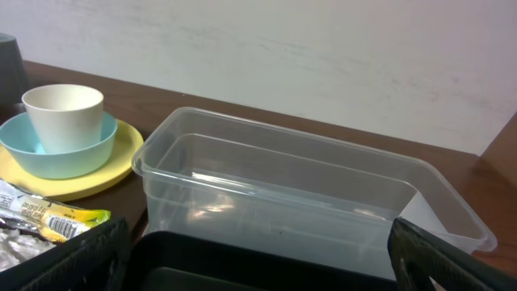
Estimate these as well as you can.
Sorting detections by x ascending, would the white cup come after or before an object sitting exactly at the image centre?
Before.
To drag the light blue bowl at <67, 165> away from the centre of the photo, which way should it be pulled, left or right?
Left.
If this photo were printed on thin paper and viewed from the back against a light, which side would the white cup be on, right or left?
Right.
